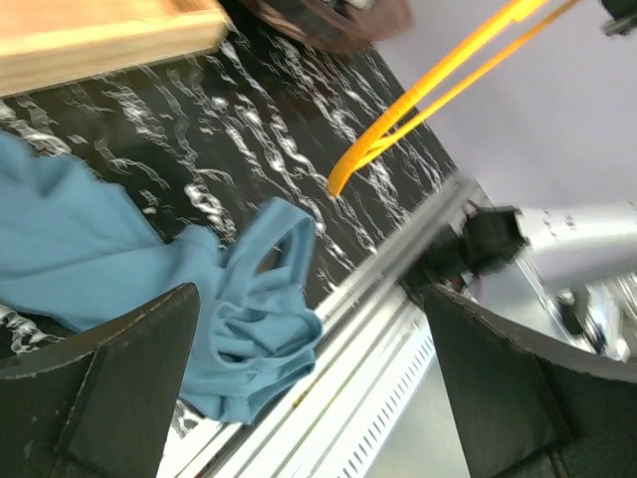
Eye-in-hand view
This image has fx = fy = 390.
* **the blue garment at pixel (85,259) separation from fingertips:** 9.7 inches
